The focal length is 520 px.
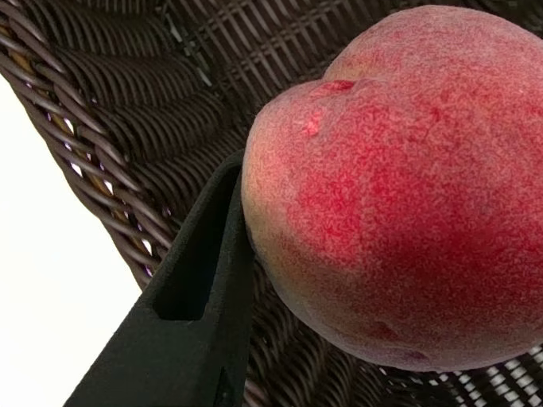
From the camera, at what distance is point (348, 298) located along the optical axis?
8.9cm

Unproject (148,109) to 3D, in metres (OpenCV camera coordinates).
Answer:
(-0.041, -0.033, 0.189)

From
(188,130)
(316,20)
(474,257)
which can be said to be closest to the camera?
(474,257)

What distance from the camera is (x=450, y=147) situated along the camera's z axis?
78 millimetres

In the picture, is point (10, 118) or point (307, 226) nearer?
point (307, 226)

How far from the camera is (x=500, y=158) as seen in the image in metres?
0.077

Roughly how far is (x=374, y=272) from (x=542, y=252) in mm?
28

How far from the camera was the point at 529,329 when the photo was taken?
8.4 centimetres

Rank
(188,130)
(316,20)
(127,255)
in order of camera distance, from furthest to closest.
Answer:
1. (316,20)
2. (188,130)
3. (127,255)

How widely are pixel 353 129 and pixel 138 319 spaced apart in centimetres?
4.6

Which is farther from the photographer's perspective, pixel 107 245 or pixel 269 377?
pixel 107 245

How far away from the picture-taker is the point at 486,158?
7.7cm

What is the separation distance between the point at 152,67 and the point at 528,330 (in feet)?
0.562

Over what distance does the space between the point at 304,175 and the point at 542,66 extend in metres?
0.048

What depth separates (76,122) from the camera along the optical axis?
6.20 inches

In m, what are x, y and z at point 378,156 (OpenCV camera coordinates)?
(0.017, -0.007, 0.081)

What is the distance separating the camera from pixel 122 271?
0.271 metres

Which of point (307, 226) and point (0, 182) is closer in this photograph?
point (307, 226)

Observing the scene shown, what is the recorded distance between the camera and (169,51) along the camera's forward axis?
0.770 feet

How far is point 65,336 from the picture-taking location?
10.86 inches

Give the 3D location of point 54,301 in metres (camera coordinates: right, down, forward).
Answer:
(-0.103, 0.047, 0.275)

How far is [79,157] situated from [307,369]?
10.8 cm

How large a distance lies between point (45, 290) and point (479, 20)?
0.806 ft
